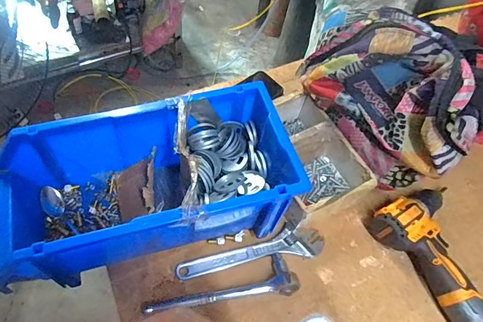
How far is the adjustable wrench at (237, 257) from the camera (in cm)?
61.9
